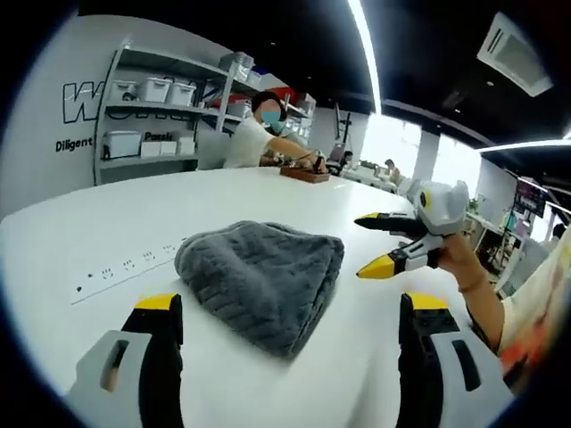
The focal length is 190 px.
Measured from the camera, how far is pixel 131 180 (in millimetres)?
592

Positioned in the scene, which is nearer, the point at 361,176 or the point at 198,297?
the point at 198,297

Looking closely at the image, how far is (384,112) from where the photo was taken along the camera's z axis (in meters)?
4.622

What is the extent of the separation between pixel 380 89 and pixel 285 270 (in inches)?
200.31

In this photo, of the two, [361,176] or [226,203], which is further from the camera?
[361,176]

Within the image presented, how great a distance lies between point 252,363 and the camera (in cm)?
14.0

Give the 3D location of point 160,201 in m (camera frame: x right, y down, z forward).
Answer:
(-0.378, -0.035, 0.461)

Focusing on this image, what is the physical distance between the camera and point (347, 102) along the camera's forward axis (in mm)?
4949

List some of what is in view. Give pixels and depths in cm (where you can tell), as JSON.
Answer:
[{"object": "wooden box", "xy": [303, 175], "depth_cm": 117.9}, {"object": "seated person", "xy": [254, 134], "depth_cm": 129.3}, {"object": "grey fluffy towel", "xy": [259, 276], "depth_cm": 20.9}, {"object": "white table", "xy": [107, 223]}]

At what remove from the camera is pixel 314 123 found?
5.505 m

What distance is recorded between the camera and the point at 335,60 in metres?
2.627

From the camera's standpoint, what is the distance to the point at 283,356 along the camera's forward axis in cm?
15.4

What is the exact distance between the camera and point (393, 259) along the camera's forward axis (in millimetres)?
202

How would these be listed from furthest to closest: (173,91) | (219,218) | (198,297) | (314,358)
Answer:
(173,91), (219,218), (198,297), (314,358)

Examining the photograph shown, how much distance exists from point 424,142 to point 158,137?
21.171 ft

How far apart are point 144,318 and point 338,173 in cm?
214.6

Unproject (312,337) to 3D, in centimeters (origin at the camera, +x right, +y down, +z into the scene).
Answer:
(2.7, 14.5, 18.5)

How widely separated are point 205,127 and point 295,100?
290.6cm
